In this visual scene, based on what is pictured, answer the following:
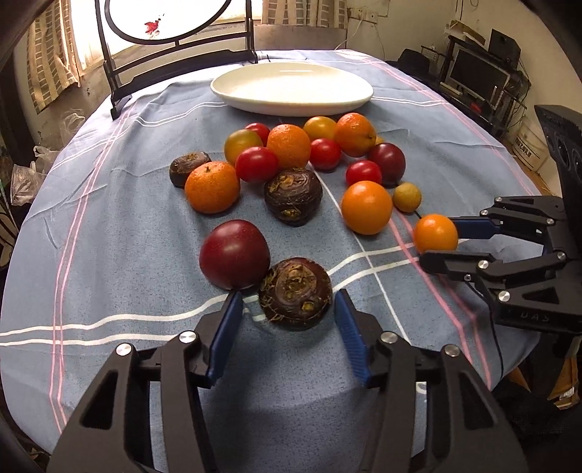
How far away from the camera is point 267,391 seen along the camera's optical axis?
95 mm

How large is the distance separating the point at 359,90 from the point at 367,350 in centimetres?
37.9

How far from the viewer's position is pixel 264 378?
0.328 feet

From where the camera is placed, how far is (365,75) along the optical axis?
1.385ft

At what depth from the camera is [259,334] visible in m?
0.116

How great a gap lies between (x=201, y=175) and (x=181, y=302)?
0.090 metres

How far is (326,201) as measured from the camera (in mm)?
177

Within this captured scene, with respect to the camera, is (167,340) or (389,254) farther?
(389,254)

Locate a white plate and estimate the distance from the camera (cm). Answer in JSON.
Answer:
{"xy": [251, 102], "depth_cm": 22.1}

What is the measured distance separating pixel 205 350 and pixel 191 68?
0.565 metres

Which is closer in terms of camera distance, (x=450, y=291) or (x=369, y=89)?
(x=450, y=291)

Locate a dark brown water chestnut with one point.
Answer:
[295,293]

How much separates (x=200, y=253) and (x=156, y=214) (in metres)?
0.084

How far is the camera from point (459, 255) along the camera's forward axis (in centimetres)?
11.0

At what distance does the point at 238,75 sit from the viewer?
1.055 ft

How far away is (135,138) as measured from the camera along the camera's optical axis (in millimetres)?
237

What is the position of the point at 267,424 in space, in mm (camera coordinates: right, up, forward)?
(-10, -91, 82)

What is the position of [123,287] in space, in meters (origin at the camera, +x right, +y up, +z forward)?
(-0.120, -0.035, 0.128)

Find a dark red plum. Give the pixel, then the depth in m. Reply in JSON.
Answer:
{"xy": [235, 254], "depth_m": 0.114}

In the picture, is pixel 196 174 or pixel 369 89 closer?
pixel 196 174
